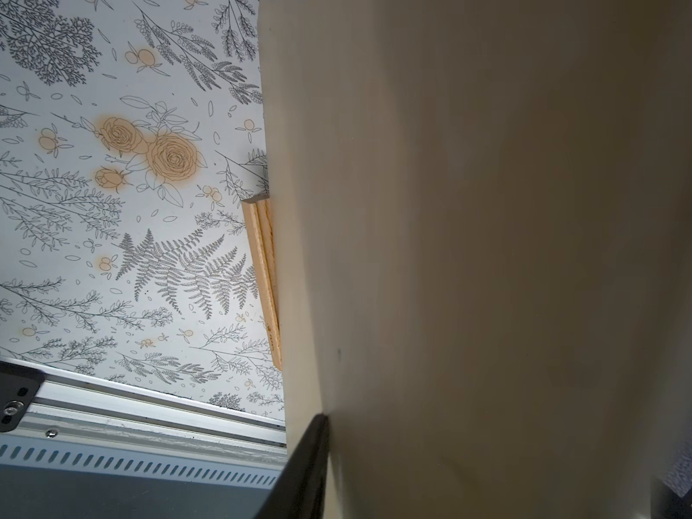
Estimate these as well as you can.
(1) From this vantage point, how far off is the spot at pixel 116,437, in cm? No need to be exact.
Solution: 39 cm
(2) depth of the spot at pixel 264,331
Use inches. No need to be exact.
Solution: 16 in
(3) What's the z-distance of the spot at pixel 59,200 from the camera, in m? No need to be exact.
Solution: 0.29 m
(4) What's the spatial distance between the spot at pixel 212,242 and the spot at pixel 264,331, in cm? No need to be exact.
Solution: 13 cm
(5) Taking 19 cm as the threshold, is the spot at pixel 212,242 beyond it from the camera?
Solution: yes
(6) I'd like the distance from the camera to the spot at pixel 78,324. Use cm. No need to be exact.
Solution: 33 cm
